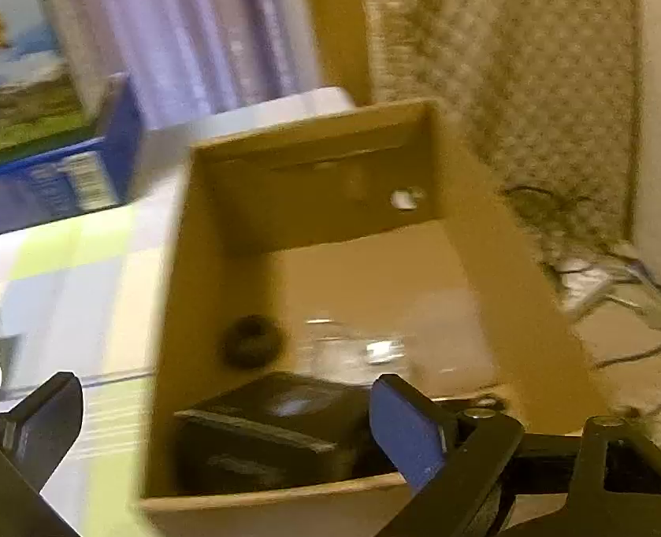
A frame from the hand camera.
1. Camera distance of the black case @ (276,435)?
26.6 centimetres
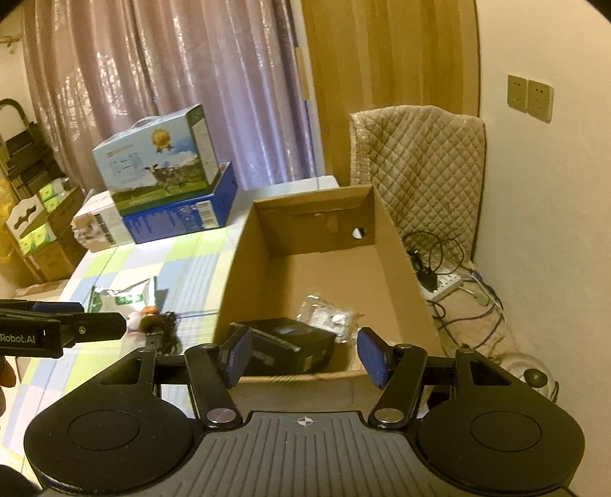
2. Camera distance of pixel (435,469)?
3.9 centimetres
